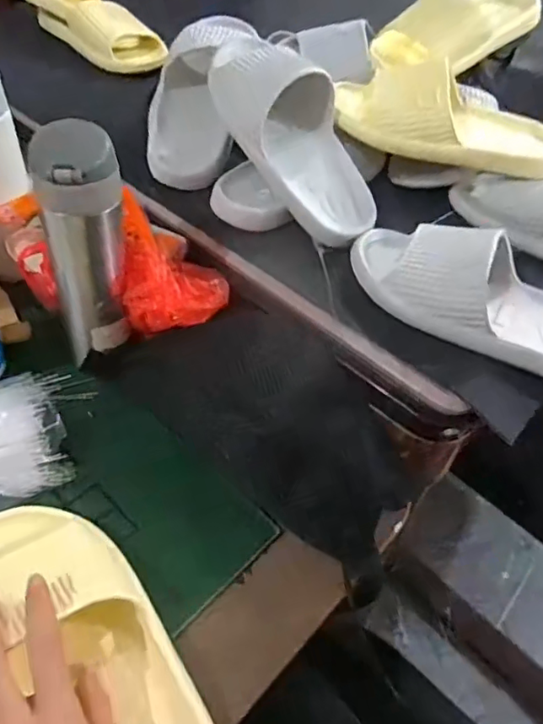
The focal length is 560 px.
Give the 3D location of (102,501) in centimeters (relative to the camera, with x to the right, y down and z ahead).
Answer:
(-14.3, 11.8, 47.1)

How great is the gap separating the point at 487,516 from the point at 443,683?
14.33 inches

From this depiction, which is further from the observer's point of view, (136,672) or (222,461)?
(222,461)

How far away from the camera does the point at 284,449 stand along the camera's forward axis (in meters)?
0.491

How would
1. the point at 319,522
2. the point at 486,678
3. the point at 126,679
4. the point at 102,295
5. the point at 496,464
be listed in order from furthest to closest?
the point at 486,678 → the point at 496,464 → the point at 102,295 → the point at 319,522 → the point at 126,679

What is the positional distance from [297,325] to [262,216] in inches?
4.90

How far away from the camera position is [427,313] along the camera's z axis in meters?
0.489

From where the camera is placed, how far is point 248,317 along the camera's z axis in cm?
52.0

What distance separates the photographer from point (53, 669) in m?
0.321

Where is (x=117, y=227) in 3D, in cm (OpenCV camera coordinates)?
(-13.2, -11.5, 48.1)

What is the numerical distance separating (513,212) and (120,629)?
53.2cm

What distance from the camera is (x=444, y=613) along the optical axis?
43.22 inches

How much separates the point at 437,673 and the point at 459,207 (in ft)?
2.875

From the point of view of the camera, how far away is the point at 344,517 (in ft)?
1.517

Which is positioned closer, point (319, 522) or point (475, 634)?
point (319, 522)

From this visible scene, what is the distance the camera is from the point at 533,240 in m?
0.558

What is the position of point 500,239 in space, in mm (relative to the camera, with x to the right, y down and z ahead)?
(203, -109, 492)

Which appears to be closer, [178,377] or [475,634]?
[178,377]

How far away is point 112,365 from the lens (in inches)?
20.15

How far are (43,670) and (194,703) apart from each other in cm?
10.1

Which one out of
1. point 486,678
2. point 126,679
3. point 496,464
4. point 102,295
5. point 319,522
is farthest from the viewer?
point 486,678

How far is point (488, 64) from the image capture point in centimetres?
67.7

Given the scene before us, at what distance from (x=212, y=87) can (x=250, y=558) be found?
47.2 cm
